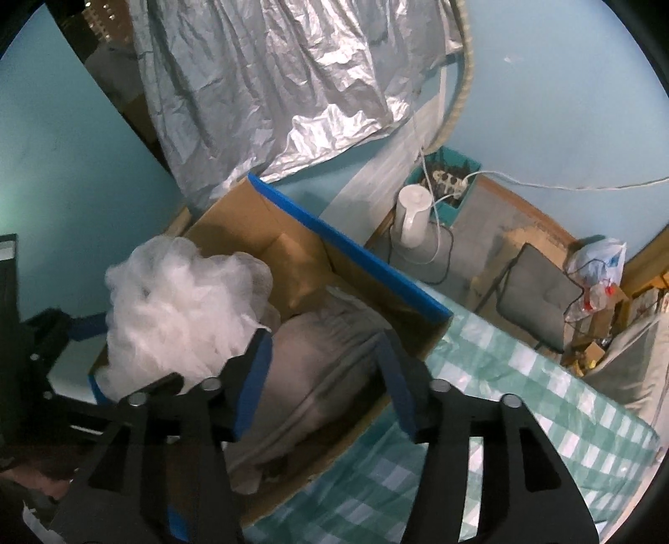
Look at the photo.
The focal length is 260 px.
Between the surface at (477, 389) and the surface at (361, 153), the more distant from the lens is the surface at (361, 153).
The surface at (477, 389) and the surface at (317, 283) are 0.215 m apart.
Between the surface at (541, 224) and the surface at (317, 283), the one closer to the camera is the surface at (317, 283).
